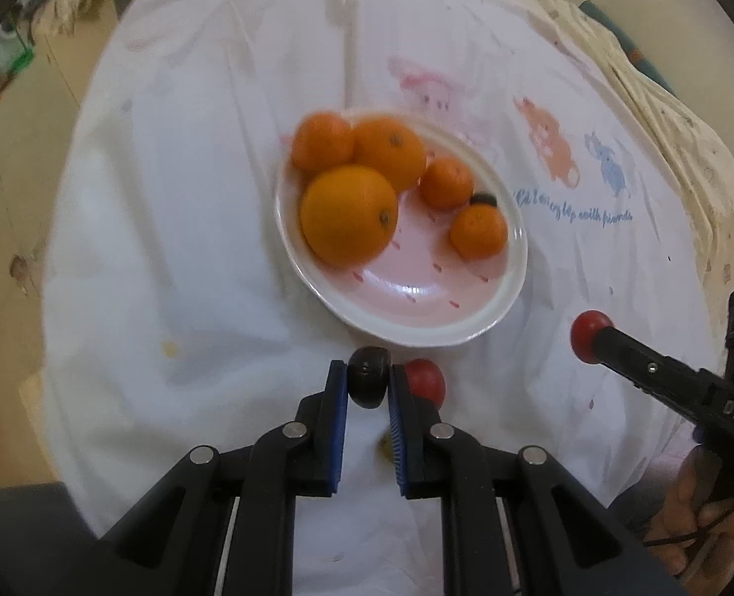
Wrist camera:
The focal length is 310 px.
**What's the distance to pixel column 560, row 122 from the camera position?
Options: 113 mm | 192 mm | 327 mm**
327 mm

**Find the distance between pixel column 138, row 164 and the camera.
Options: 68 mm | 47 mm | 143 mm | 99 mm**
143 mm

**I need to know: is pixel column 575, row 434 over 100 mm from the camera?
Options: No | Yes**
Yes

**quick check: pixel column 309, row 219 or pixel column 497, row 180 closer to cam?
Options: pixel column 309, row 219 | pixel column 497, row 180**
pixel column 309, row 219

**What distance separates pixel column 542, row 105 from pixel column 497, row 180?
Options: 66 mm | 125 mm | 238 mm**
238 mm

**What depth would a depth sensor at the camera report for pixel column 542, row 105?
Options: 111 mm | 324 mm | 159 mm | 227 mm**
324 mm

